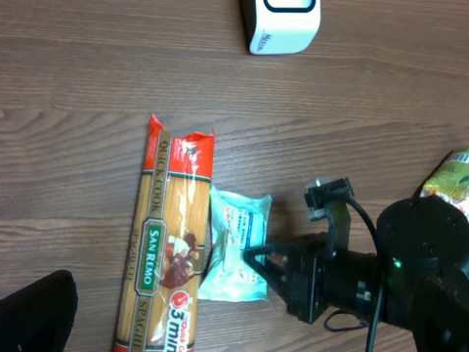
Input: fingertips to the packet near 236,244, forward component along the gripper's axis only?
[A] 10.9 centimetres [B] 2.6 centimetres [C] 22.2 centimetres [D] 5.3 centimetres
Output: [C] 22.2 centimetres
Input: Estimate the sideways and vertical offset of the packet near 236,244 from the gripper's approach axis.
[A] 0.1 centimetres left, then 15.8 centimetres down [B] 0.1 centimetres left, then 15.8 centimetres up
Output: [A] 0.1 centimetres left, then 15.8 centimetres down
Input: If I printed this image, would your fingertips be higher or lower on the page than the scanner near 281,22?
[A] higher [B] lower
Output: [B] lower
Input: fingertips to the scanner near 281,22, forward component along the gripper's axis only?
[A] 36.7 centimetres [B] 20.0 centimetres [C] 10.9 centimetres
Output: [A] 36.7 centimetres
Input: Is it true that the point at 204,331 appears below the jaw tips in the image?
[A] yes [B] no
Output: [A] yes
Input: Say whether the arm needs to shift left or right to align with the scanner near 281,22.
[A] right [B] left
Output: [A] right
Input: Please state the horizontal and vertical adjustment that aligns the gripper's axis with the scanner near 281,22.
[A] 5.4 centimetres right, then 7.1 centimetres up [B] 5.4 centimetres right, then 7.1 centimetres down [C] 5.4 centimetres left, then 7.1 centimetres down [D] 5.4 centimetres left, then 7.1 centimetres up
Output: [A] 5.4 centimetres right, then 7.1 centimetres up
